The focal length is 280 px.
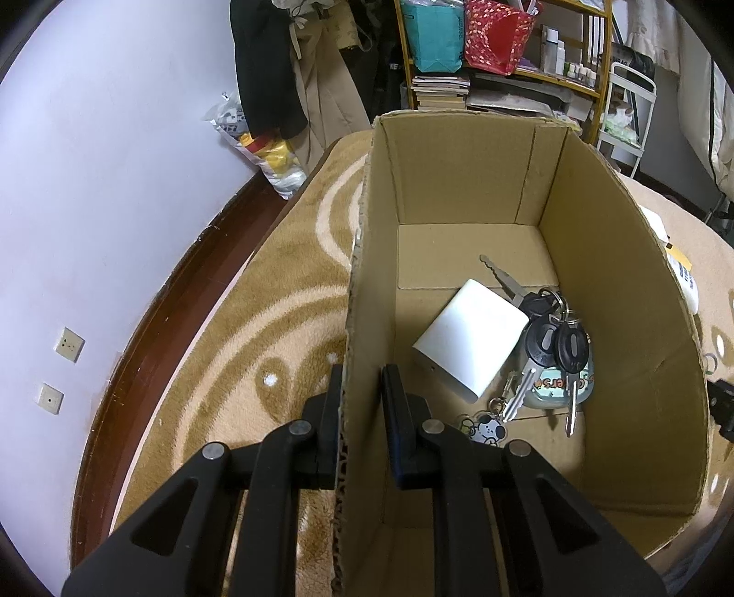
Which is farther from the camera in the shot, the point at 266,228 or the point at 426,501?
the point at 266,228

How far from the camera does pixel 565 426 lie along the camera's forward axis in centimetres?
13.5

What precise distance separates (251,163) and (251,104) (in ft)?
1.165

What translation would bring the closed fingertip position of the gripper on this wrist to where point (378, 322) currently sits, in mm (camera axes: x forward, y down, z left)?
(0, -24, -8)

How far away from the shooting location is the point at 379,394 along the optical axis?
117 mm

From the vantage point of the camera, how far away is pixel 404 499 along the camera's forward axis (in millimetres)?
136

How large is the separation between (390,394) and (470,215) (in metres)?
0.189

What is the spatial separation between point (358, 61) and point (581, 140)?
3.100 ft

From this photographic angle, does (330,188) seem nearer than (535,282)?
No

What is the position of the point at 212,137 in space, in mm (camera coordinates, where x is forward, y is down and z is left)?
(781, -577, 535)

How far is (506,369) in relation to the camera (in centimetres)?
16.5

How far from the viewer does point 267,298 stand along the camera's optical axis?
25.4cm

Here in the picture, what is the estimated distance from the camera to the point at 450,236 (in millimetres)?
231

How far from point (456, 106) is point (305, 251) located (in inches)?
33.64

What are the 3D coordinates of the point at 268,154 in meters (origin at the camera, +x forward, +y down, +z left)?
(0.852, -0.506, 0.328)

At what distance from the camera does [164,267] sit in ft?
2.656

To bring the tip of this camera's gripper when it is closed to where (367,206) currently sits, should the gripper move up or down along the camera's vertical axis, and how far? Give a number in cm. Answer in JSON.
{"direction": "up", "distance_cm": 7.4}

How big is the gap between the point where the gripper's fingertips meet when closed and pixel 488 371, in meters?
0.074

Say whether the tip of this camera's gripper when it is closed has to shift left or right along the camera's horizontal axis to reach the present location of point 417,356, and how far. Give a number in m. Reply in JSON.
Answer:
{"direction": "right", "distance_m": 0.034}

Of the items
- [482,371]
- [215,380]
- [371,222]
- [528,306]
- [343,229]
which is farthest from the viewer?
[343,229]

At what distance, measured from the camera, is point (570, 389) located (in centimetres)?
12.9

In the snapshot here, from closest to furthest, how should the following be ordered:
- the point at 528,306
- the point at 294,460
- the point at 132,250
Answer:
the point at 294,460 < the point at 528,306 < the point at 132,250

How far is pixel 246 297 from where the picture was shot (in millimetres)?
262

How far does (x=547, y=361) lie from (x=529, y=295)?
0.185 feet

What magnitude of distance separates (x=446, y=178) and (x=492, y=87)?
0.903m

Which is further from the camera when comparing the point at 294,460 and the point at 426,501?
the point at 426,501

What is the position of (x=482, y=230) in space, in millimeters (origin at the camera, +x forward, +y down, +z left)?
(229, -61, -106)
